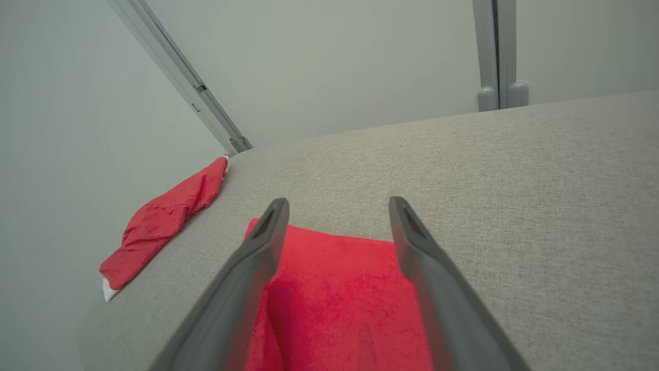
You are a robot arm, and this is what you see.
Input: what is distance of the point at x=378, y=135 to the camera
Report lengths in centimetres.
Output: 41.7 centimetres.
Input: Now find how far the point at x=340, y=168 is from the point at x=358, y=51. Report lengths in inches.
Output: 18.3 inches.
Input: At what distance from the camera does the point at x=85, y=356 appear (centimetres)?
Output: 35.4 centimetres.
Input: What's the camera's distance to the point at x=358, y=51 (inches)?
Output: 27.0 inches.
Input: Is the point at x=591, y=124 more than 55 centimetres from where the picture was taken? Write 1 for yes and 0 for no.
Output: 0
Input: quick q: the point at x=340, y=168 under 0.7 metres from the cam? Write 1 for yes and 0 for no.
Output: 1
